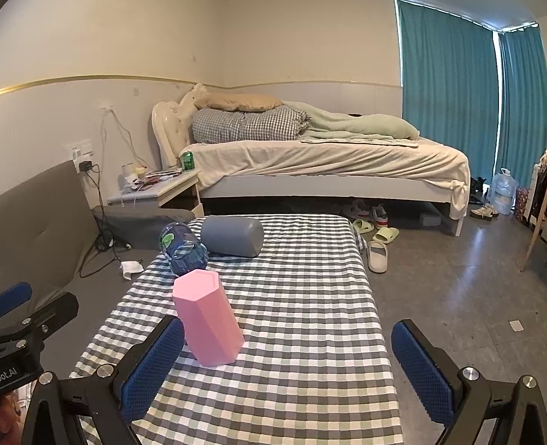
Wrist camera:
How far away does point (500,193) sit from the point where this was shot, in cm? The camera is 175.2cm from point (500,193).
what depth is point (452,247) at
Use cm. Roughly 131.2cm from the viewpoint.
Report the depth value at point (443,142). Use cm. 251.1cm.
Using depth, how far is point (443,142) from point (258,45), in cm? Roughly 256.3cm.
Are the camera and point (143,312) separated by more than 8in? yes
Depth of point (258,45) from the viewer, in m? Point (258,45) sits about 2.450m away.
